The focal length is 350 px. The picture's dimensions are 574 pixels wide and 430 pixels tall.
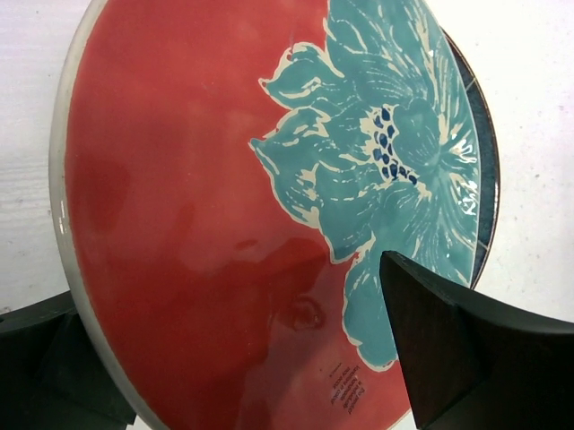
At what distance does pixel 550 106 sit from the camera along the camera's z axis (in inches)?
10.18

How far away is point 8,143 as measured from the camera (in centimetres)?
14.4

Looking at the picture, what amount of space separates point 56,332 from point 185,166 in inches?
2.13

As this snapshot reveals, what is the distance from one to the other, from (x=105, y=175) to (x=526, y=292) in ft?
0.986

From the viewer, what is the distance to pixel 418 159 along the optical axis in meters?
0.180

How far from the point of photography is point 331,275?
0.509ft

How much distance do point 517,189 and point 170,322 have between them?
0.850ft

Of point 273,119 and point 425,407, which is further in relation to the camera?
point 273,119

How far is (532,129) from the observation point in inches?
10.01

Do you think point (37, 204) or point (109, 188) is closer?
point (109, 188)

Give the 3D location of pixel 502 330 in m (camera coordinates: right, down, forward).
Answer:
(0.040, 0.021, 0.065)

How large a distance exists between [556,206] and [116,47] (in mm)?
315

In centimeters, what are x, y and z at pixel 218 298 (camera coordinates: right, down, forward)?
(-2.3, 2.6, 11.4)

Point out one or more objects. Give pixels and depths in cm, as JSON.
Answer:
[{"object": "red plate", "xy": [207, 179], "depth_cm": 11.2}]

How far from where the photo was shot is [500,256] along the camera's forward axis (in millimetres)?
254

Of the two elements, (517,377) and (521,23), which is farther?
(521,23)

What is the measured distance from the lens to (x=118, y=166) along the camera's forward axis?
8.7 cm

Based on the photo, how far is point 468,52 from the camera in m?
0.227
